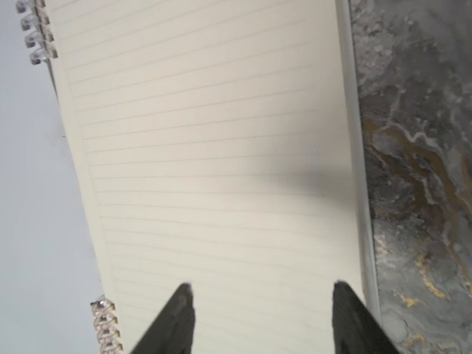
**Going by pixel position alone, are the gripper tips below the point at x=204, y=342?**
no

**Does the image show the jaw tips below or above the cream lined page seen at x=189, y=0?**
below

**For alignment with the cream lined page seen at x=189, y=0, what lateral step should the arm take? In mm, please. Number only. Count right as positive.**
-38

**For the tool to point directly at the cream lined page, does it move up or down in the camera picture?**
up

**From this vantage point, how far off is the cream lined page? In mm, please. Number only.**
139

